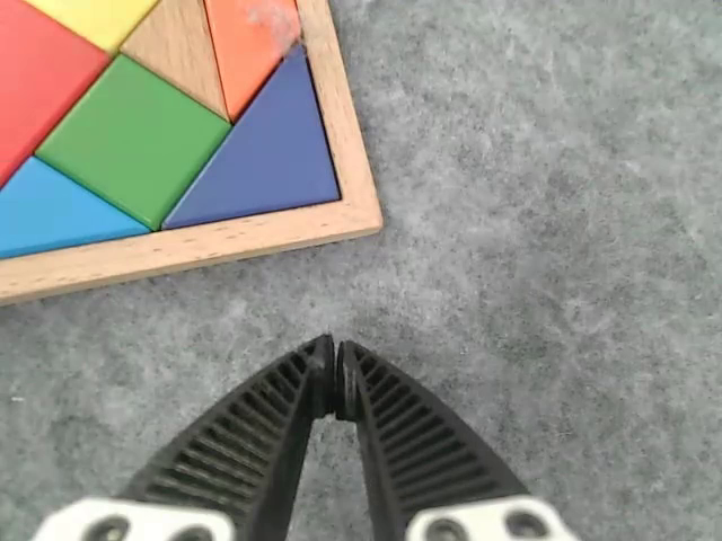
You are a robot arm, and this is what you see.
**Question:** In the actual world, the point at (142,336) is how far from the purple triangle near (265,142)? (Unit: m)
**Answer:** 0.063 m

**Question:** From where this photo was taken, how far away is the purple triangle near (265,142)? (Unit: m)
**Answer:** 0.145 m

**Question:** Say how much deeper the point at (482,142) sits than the point at (196,278). (Unit: m)
**Answer:** 0.022 m

**Question:** How far away from the viewer does the point at (133,330) sit? (Unit: m)
**Answer:** 0.136 m

**Question:** How far does the point at (142,336) lie from the point of view of this shot? (Unit: m)
**Answer:** 0.136 m

**Question:** how far away is the point at (697,229) from the camera in this shot
(Unit: m)
**Answer:** 0.168 m

